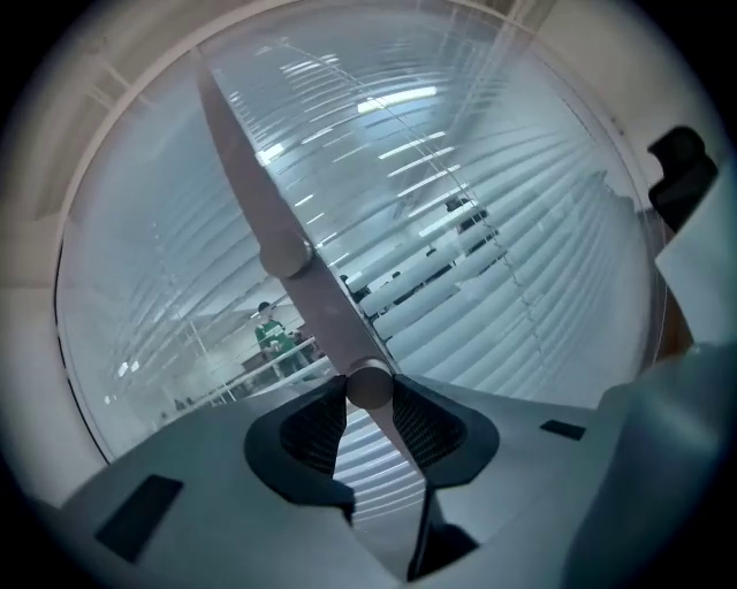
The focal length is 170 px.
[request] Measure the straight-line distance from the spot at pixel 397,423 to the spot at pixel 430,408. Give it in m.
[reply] 0.043
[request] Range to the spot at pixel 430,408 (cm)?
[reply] 6.4
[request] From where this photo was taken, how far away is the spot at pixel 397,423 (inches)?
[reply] 3.6
